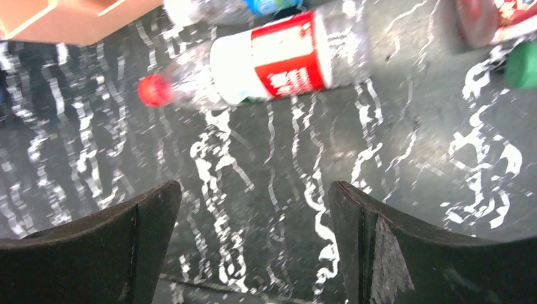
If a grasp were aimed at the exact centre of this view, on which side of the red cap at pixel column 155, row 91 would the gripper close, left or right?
Right

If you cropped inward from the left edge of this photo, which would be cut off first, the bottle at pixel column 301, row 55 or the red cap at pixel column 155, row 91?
The red cap

